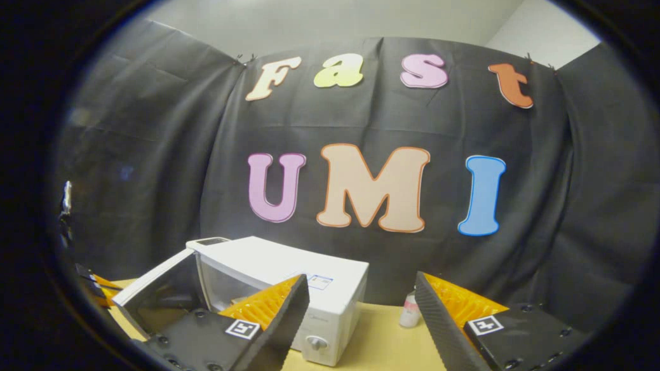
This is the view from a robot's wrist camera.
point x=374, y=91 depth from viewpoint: 68.4 cm
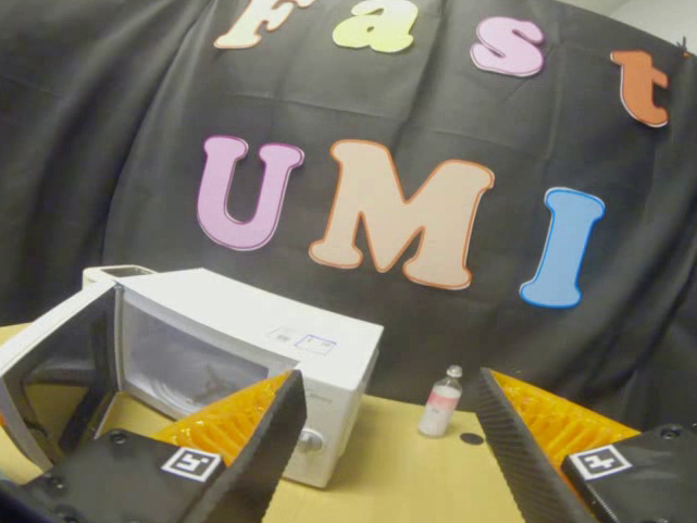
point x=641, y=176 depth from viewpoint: 60.2 cm
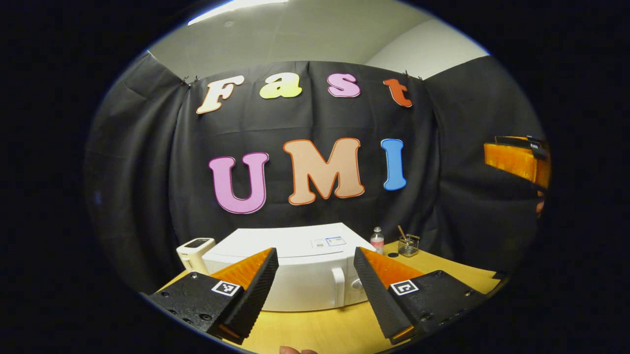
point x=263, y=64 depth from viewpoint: 72.3 cm
